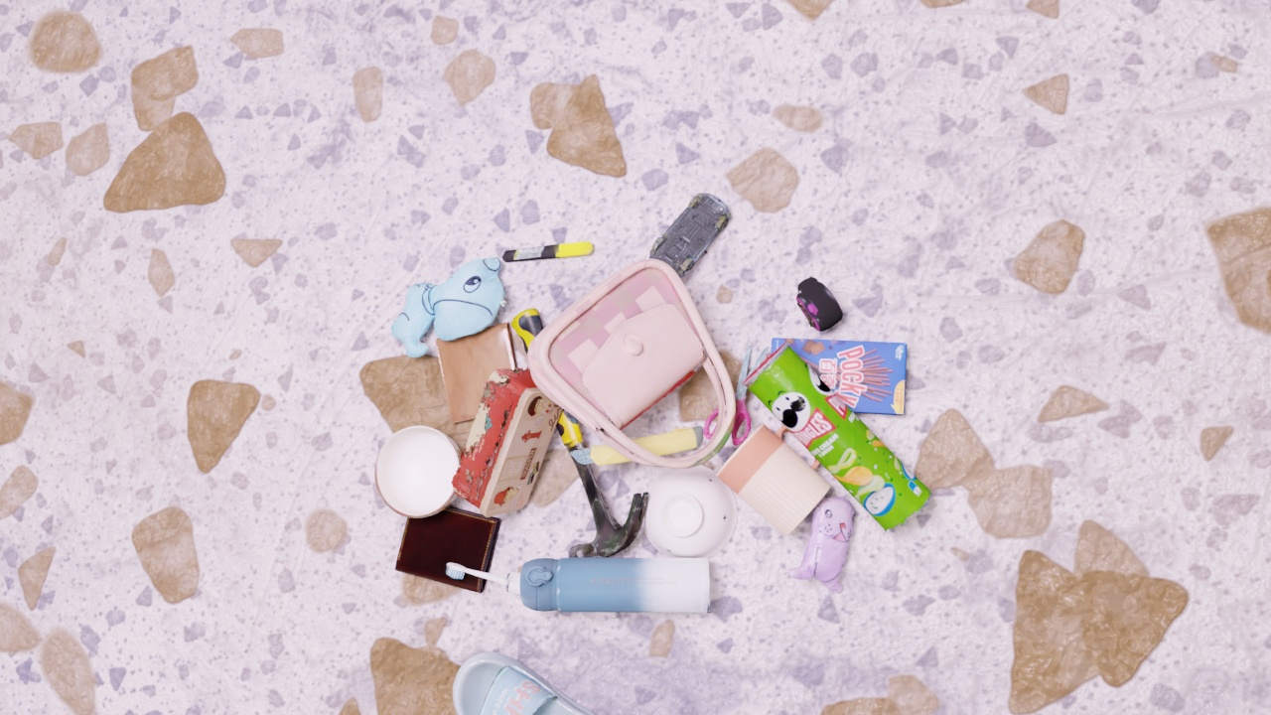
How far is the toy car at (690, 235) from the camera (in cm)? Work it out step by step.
Edges: (719, 199), (666, 263)
Real size across the line of sight ≈ 10.4 cm
Size in the image = √((719 - 666)² + (263 - 199)²) = 83 px
Focal length ≈ 910 px
Distance = focal length × real size / size in the image = 910 × 10.4 / 83 = 114.0 cm
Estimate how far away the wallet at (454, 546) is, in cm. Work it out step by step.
Edges: (403, 534), (493, 556)
Real size across the line of sight ≈ 11.7 cm
Size in the image = √((493 - 403)² + (556 - 534)²) = 93 px
Distance = focal length × real size / size in the image = 910 × 11.7 / 93 = 114.5 cm
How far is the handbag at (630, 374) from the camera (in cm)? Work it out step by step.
Edges: (585, 296), (705, 463)
Real size across the line of sight ≈ 23.4 cm
Size in the image = √((705 - 585)² + (463 - 296)²) = 206 px
Distance = focal length × real size / size in the image = 910 × 23.4 / 206 = 103.4 cm
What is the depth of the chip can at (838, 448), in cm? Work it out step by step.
Edges: (763, 361), (911, 515)
Real size across the line of sight ≈ 24.1 cm
Size in the image = √((911 - 763)² + (515 - 361)²) = 214 px
Distance = focal length × real size / size in the image = 910 × 24.1 / 214 = 102.5 cm
